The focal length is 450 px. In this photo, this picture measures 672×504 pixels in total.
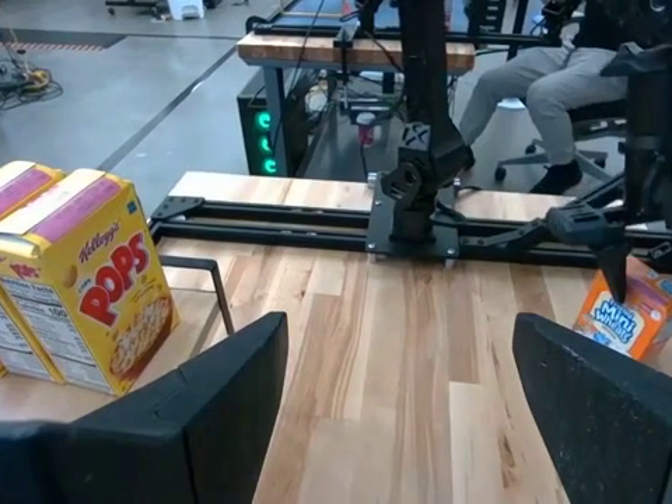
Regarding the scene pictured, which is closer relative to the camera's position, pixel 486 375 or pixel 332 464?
pixel 332 464

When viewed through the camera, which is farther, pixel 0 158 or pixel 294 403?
pixel 0 158

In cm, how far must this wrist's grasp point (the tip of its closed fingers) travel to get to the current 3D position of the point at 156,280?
24.7

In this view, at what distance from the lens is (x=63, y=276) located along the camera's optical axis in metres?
0.240

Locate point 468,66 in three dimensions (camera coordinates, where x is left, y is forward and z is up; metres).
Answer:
(-0.436, 1.465, 0.610)

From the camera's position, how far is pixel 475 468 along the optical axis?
399mm

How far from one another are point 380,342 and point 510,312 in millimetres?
168

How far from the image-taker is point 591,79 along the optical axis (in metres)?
1.721

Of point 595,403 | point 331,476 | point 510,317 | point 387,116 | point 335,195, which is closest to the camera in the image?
point 595,403

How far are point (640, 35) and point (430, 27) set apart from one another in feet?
0.709

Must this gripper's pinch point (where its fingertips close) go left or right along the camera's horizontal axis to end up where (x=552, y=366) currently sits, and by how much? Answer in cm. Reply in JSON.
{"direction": "right", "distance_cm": 2.5}

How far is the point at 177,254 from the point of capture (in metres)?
0.654

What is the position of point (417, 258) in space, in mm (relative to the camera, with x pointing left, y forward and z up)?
(-115, 628, -9)

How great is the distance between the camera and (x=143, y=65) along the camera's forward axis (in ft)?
13.557

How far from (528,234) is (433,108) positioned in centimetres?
21.5

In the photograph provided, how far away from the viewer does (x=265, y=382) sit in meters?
0.089

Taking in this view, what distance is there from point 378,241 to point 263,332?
1.758 feet

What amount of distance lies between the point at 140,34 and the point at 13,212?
5.527m

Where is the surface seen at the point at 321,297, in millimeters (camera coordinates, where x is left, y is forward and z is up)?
(18, 577, -58)

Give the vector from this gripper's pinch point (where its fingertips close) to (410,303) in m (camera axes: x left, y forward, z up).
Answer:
(-0.077, 0.457, -0.044)

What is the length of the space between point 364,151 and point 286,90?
64.4cm

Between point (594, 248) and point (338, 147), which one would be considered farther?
point (338, 147)

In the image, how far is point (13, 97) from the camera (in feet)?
11.560

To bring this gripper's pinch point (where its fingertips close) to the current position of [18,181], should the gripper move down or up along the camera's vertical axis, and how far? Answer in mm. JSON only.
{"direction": "up", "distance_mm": 61}

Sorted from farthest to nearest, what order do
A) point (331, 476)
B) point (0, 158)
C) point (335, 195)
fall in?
point (0, 158) > point (335, 195) > point (331, 476)

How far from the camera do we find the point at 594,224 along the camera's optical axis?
0.362 m

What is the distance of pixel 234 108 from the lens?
333.1 cm
